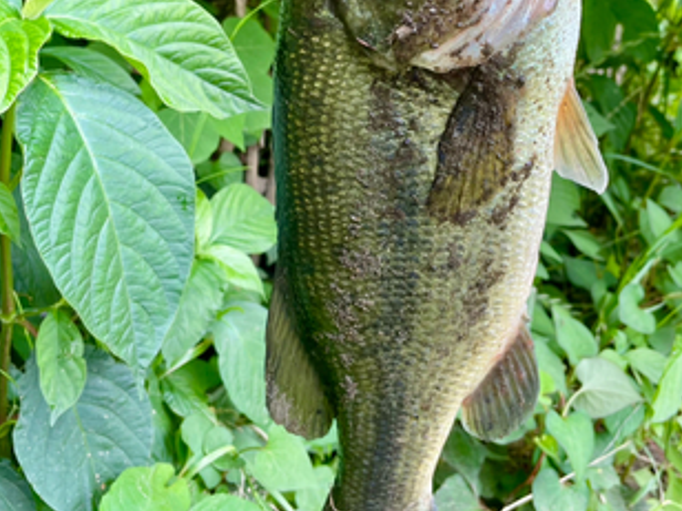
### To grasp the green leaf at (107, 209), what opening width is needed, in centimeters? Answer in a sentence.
The span of the green leaf at (107, 209) from edge to edge is 6.7cm.

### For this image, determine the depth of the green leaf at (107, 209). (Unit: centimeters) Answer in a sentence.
The camera is separated from the green leaf at (107, 209) by 47.3cm.

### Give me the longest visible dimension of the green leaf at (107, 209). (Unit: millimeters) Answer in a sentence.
Lengthwise, the green leaf at (107, 209) comes in at around 120mm.

